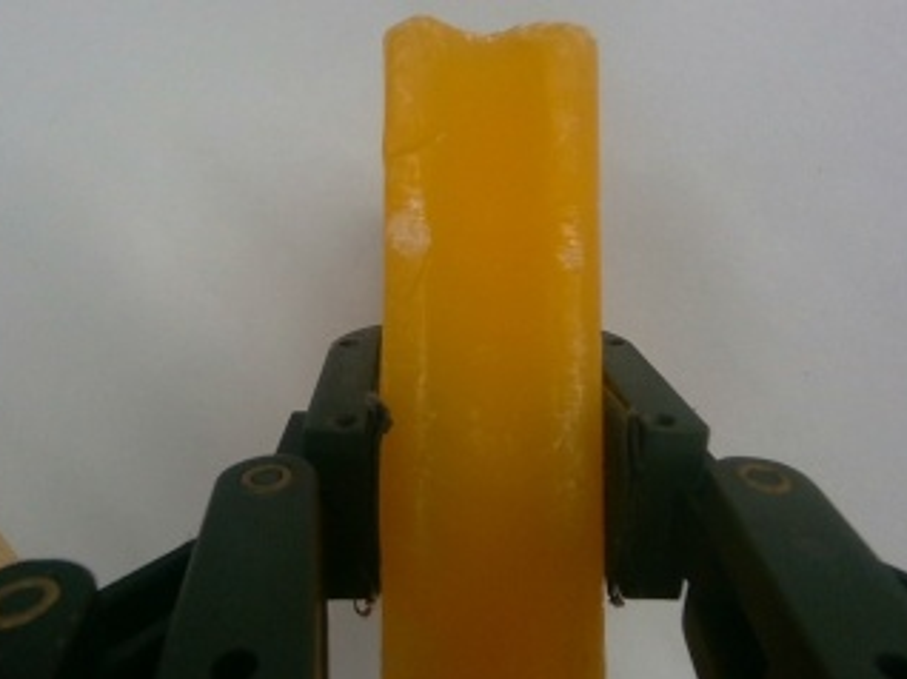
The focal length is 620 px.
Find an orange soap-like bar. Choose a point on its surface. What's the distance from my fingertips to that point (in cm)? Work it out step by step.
Where the fingertips would meet: pixel (472, 389), depth ≈ 11.2 cm
Orange soap-like bar: pixel (489, 380), depth ≈ 8.2 cm
Ahead = object depth - fingertip depth = 8.2 - 11.2 = -3.0 cm
Right of the fingertips ≈ 0.0 cm
Down from the fingertips ≈ -0.3 cm
Total distance = √(ahead² + right² + down²) = √((-3.0)² + 0.0² + (-0.3)²) = 3.0 cm
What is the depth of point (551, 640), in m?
0.080
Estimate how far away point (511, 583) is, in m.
0.081
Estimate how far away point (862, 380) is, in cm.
16.5
